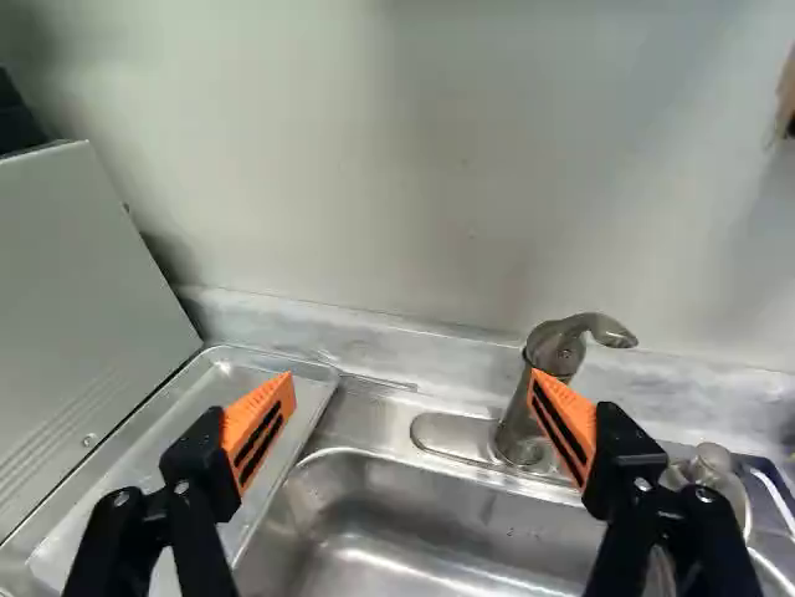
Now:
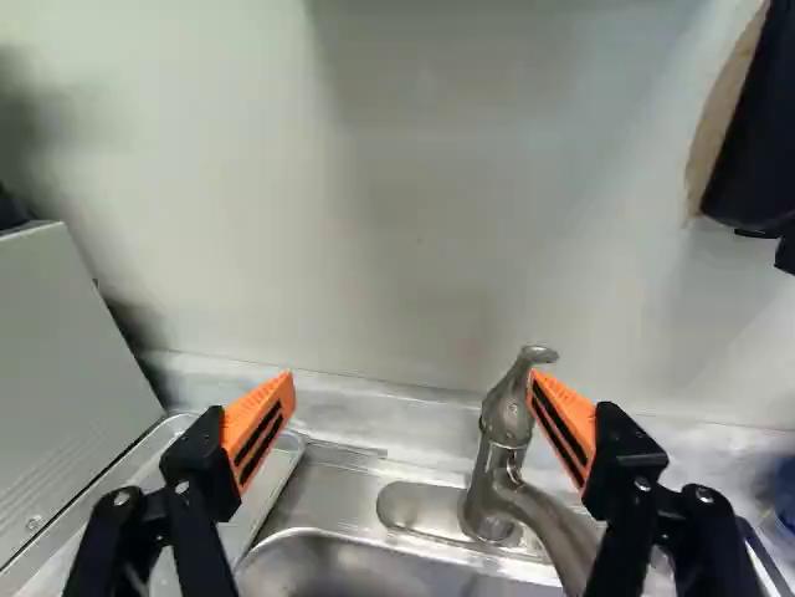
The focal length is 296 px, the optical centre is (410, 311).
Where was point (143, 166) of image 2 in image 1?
[166, 78]
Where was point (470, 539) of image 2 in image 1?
[499, 462]
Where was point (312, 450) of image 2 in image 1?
[346, 383]
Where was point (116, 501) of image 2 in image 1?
on the gripper
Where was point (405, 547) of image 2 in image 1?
[436, 467]
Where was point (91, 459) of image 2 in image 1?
[140, 383]
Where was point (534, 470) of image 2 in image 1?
hidden
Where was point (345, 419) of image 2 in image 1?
[378, 354]
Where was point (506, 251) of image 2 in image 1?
[562, 175]
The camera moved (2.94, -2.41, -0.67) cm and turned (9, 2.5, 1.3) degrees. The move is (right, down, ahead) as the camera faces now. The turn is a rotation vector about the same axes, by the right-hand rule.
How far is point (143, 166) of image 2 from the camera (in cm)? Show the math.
Match in image 1: (166, 78)
Lens distortion: too large to triangulate
Depth ≈ 33.0 cm
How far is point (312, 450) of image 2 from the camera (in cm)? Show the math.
Match in image 1: (346, 383)
Lens distortion: small
With the camera's turn undone = (346, 383) rotated by (-9, -2.5, -1.3) degrees = (331, 437)
Shift in x = 331 − 312 = 19 px
Pixels from centre = 331 − 410 = -79 px
Depth = (focal length × move right − pixels from centre × move ahead) ÷ shift = (296 × 2.94 − (-79) × (-0.67)) ÷ 19 = (870.24 − 52.93) ÷ 19 = 817.31 ÷ 19 = 43.0 cm
